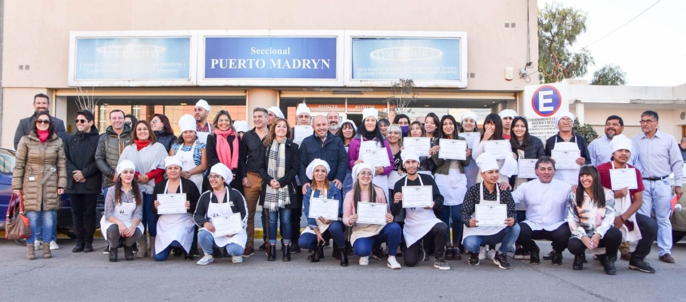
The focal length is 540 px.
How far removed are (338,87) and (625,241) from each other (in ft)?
36.2

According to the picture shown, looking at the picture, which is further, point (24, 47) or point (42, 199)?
point (24, 47)

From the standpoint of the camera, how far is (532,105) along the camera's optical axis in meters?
11.0

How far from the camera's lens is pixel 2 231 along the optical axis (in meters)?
9.78

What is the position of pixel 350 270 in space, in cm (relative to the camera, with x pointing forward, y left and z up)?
(668, -9, -148)

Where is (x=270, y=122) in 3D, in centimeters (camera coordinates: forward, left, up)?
(865, 116, 45)

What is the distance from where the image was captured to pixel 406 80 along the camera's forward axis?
1600cm

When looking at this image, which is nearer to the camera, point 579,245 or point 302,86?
point 579,245

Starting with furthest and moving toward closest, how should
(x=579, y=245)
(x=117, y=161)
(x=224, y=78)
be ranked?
(x=224, y=78) → (x=117, y=161) → (x=579, y=245)

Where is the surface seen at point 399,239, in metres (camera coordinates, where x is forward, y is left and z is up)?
(6.90, -0.73, -1.13)

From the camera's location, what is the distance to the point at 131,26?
16.9 metres

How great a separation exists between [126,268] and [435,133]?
458 cm

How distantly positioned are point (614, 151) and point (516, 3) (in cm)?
1111

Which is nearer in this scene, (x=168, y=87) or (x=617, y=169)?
(x=617, y=169)

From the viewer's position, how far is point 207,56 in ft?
54.0

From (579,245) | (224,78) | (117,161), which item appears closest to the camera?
(579,245)

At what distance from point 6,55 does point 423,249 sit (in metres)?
15.8

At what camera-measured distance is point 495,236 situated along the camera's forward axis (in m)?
6.75

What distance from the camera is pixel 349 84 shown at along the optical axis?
652 inches

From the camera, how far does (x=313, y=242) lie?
709 cm

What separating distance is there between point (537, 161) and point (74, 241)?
747 cm

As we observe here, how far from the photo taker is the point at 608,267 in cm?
645

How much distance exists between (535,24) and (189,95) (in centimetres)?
1125
